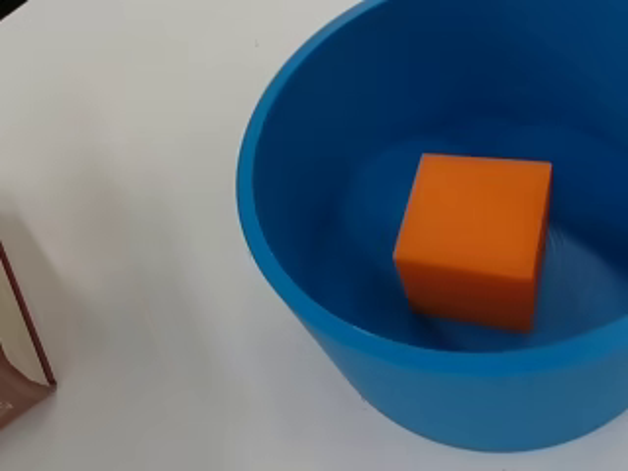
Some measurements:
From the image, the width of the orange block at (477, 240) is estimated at 5.4 centimetres.
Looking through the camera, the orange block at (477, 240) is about 23.0 centimetres away.
